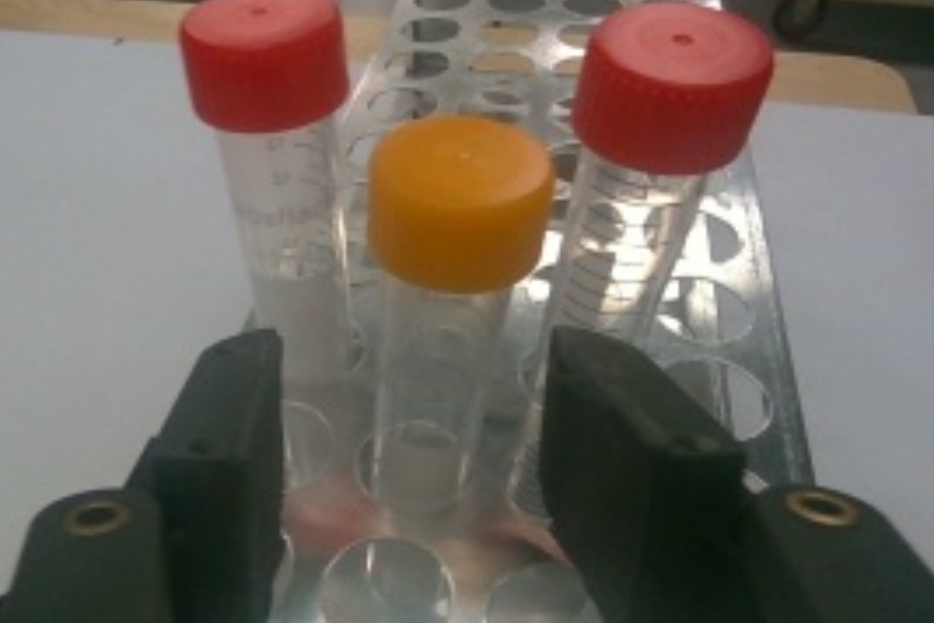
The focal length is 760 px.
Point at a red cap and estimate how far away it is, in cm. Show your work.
Position in the image: (260, 36)
Edges: (187, 70), (343, 48)
Span in pixels = √((343 − 187)² + (70 − 48)²) = 158 px
Real span ≈ 2.0 cm
Depth = focal length × real span / span in pixels = 760 × 2.0 / 158 = 9.6 cm
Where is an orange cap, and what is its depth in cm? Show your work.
Position in the image: (460, 166)
Edges: (372, 204), (550, 204)
Span in pixels = 550 − 372 = 178 px
Real span ≈ 1.9 cm
Depth = focal length × real span / span in pixels = 760 × 1.9 / 178 = 8.1 cm
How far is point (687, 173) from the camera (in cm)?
8.8
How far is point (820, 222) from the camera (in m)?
0.284
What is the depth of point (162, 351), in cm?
24.7
